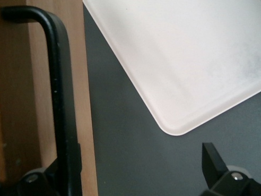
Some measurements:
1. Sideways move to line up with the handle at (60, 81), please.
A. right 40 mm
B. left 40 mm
B.
